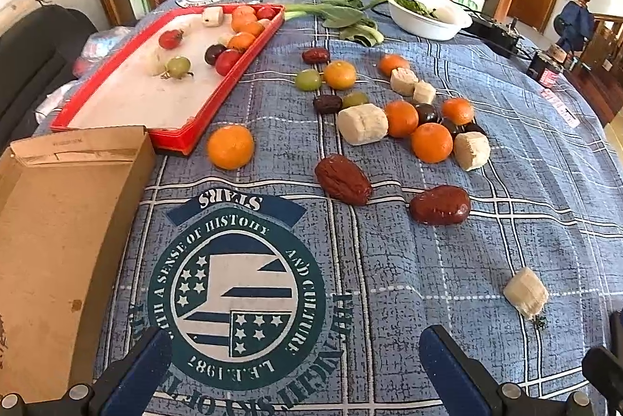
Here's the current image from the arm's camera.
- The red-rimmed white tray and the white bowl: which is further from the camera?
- the white bowl
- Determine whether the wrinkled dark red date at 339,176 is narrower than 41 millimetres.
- yes
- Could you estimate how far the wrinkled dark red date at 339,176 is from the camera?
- approximately 199 millimetres
